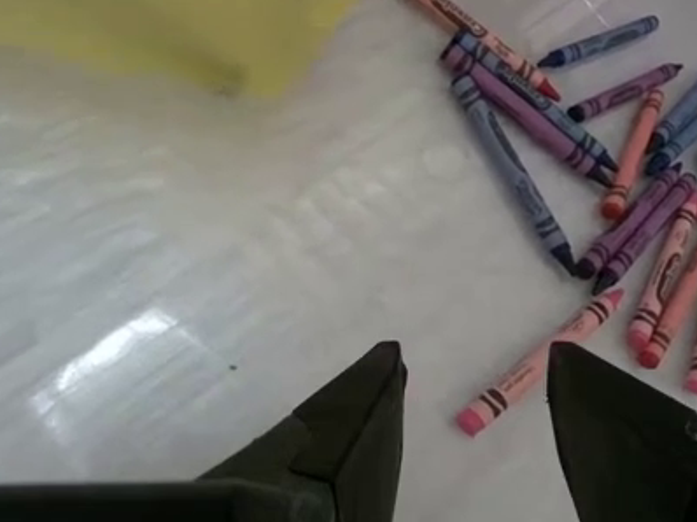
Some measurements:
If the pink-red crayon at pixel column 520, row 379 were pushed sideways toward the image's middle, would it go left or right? left
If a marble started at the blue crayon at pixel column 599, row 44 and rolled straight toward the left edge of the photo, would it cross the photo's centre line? yes
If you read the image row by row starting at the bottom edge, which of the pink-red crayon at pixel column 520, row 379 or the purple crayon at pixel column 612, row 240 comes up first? the pink-red crayon
